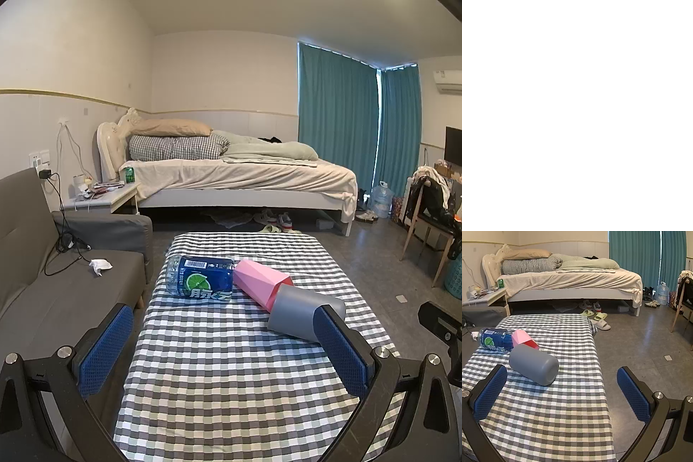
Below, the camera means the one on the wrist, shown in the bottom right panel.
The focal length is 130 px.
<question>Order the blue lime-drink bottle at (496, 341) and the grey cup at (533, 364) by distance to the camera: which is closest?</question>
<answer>the grey cup</answer>
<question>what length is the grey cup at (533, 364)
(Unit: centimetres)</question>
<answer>11 cm</answer>
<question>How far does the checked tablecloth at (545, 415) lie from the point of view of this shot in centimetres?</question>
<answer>21 cm</answer>
